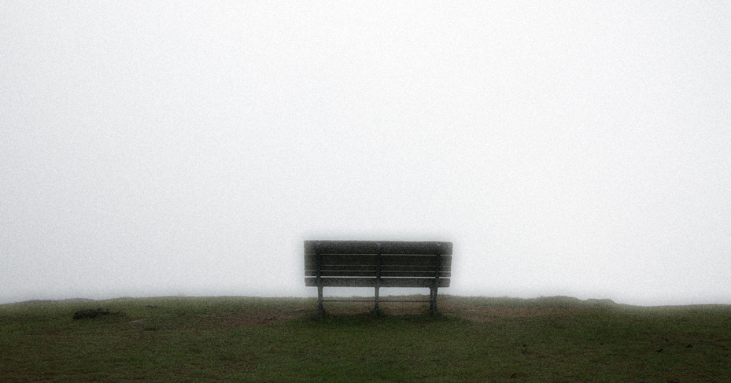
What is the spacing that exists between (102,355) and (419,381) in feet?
14.5

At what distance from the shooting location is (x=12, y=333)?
8.57m

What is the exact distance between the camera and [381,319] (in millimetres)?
9806

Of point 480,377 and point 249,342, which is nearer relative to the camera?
point 480,377

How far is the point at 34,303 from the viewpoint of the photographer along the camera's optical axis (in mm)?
13174

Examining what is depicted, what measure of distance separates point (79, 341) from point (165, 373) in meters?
2.46

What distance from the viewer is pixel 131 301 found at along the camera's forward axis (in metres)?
12.7

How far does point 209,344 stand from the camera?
795cm

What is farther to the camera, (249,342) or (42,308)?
(42,308)

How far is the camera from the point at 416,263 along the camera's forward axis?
998 cm

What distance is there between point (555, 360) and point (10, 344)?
7.79 m

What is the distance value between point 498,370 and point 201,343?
14.5ft

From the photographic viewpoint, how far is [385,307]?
11125 mm

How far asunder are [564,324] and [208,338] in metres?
5.89

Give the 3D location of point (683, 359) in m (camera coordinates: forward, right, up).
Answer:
(6.53, 3.98, -2.11)

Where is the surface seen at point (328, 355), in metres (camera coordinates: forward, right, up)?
(7.28, -0.51, -2.28)

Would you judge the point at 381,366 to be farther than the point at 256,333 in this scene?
No

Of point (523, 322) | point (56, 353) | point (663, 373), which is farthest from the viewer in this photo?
point (523, 322)

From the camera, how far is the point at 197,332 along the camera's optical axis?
345 inches

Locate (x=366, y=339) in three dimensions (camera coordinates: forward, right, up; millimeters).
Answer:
(8255, 15, -2330)

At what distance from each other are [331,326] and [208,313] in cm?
276

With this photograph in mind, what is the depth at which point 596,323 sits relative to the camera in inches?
344

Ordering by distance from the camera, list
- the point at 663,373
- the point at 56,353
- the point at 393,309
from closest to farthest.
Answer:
the point at 663,373, the point at 56,353, the point at 393,309
